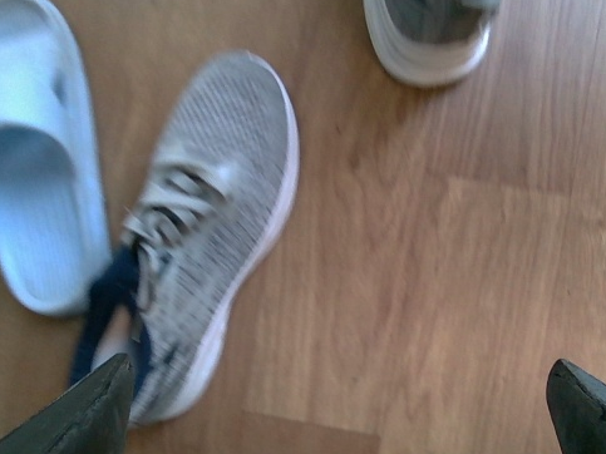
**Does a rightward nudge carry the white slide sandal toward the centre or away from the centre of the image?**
toward the centre

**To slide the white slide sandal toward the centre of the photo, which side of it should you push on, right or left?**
left

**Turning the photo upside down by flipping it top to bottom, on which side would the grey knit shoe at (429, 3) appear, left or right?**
right

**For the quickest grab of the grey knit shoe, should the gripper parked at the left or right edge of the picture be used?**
right

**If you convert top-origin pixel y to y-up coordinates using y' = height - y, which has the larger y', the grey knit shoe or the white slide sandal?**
the grey knit shoe

